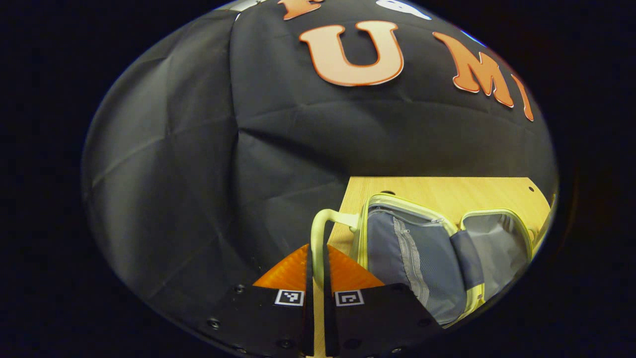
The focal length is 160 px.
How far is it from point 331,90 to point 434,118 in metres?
0.367

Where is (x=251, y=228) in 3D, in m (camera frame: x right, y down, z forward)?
(-0.288, 0.230, 0.627)

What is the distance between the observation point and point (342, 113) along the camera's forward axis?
1.592 feet

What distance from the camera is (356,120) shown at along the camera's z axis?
489mm

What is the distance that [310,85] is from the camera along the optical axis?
17.37 inches

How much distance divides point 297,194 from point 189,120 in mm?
561

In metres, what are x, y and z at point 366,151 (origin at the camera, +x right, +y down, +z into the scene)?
(0.183, -0.127, 0.559)

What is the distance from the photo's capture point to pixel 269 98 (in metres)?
0.498

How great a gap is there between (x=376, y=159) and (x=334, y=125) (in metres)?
0.215

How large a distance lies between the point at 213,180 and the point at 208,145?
14.8cm

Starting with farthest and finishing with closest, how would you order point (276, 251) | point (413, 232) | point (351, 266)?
point (276, 251) → point (413, 232) → point (351, 266)

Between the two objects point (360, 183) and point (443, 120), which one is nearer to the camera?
point (443, 120)

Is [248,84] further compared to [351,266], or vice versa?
[248,84]

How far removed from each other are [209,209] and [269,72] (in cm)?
61.4

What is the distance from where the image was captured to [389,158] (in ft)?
1.812

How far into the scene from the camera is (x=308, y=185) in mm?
678

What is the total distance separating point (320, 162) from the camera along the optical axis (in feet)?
2.077

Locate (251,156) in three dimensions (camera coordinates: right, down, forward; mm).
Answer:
(-275, -119, 612)

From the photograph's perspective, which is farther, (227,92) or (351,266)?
(227,92)

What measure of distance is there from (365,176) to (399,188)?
156 millimetres

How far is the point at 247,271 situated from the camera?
556 mm

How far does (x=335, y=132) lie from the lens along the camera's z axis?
21.11 inches

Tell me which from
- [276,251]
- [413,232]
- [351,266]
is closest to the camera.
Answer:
[351,266]
